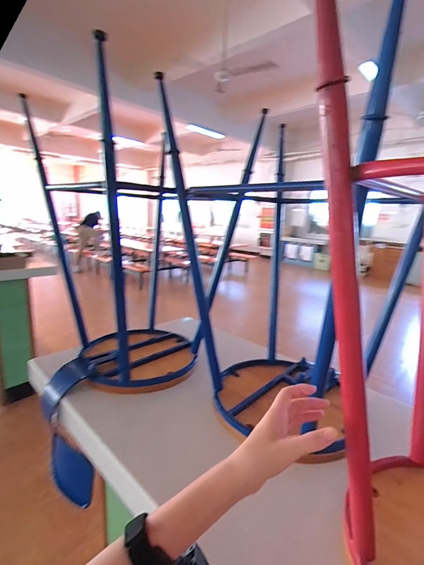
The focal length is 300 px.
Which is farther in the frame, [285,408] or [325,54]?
[285,408]

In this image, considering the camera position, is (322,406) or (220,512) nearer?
(220,512)

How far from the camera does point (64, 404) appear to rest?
2.266 feet

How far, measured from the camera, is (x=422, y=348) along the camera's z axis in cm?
51.5

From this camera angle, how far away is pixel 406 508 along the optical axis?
0.462m

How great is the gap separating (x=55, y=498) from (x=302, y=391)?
63.18 inches

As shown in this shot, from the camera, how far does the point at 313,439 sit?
0.985 feet

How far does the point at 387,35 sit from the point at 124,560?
0.566m

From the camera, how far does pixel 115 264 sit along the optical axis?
0.606m

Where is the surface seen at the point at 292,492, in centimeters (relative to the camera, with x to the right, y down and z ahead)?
(12.4, 32.5, 47.0)

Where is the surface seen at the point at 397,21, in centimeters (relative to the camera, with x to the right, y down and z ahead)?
(18.3, -25.8, 30.1)

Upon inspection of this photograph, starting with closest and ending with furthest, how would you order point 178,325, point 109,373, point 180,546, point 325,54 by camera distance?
point 325,54 → point 180,546 → point 109,373 → point 178,325

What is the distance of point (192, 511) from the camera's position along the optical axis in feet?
0.956

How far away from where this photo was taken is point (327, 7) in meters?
0.252

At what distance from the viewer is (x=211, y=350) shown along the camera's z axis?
68.3 cm

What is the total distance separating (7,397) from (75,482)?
1.641 m

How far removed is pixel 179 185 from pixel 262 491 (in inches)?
21.75

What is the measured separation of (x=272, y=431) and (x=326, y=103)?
0.321m

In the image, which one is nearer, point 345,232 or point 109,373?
point 345,232

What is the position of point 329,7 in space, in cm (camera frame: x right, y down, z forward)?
(9.8, -22.9, 25.3)

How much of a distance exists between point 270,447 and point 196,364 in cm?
52.8

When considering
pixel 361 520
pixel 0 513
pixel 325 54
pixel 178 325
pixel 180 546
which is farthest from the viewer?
pixel 0 513

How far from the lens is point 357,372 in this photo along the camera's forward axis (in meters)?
0.321
